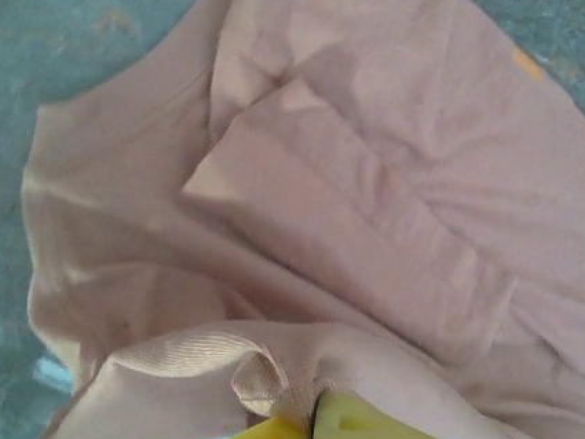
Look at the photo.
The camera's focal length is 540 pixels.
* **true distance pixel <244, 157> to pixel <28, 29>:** 10.3 centimetres.
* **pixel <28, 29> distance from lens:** 22.6 centimetres.
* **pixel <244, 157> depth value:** 24.8 centimetres.
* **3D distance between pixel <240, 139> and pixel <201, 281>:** 6.9 centimetres.
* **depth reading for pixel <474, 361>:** 31.1 centimetres.
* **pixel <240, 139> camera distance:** 24.7 centimetres.
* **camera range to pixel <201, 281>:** 25.7 centimetres.
